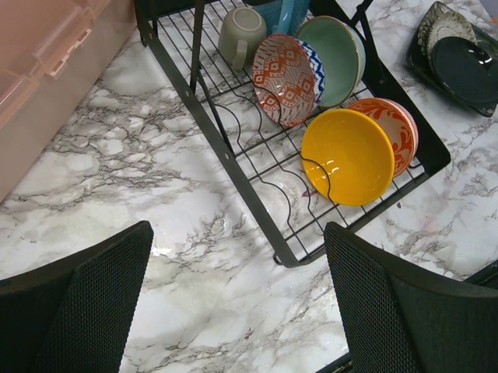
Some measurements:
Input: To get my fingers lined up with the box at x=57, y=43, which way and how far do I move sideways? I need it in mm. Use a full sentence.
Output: For the fingers to line up with the box at x=57, y=43, the hand should shift 181 millimetres to the left.
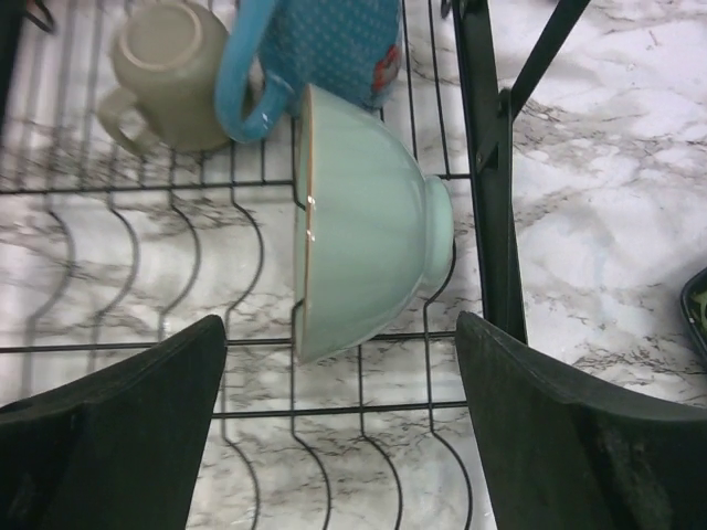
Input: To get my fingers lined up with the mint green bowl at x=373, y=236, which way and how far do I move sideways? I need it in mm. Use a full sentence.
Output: For the fingers to line up with the mint green bowl, the hand should shift 12 millimetres to the right.
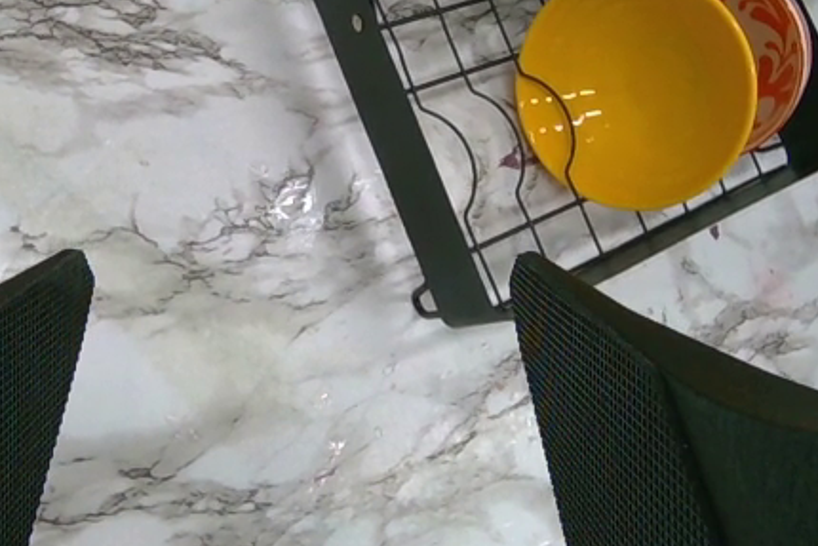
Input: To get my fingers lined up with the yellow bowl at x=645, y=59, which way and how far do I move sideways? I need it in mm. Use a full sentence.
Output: For the fingers to line up with the yellow bowl, the hand should shift 169 millimetres to the right.
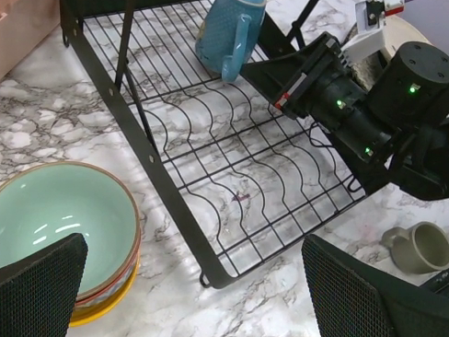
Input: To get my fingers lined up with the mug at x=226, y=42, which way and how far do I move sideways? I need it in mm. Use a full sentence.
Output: For the fingers to line up with the mug at x=226, y=42, the hand should shift 29 millimetres to the right.
